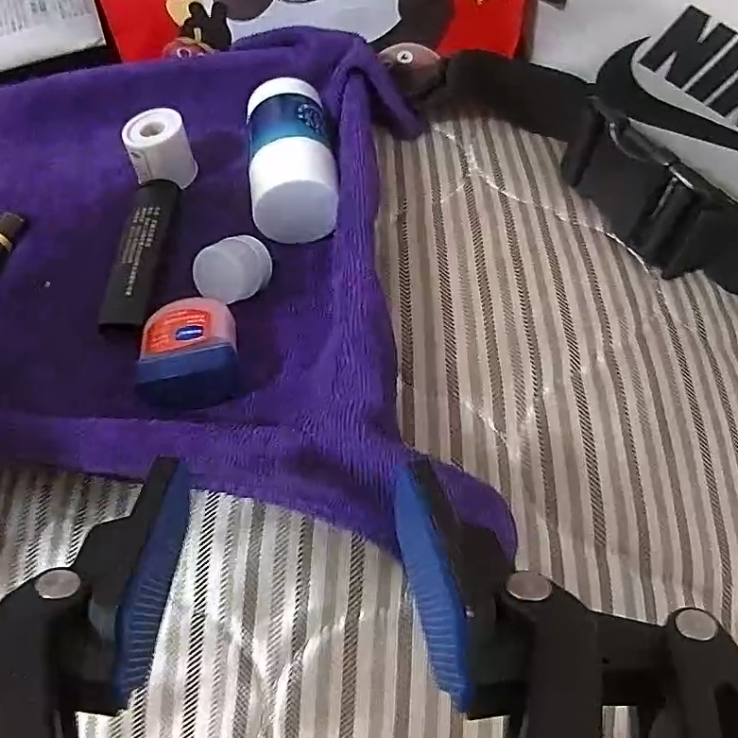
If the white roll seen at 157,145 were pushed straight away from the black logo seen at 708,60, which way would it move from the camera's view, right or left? Left.
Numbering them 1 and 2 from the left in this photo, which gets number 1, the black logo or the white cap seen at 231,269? The white cap.
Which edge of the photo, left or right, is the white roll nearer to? Left.
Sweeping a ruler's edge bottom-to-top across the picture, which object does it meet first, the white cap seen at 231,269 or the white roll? The white cap.
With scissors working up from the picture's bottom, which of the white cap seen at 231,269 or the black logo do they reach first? The white cap.
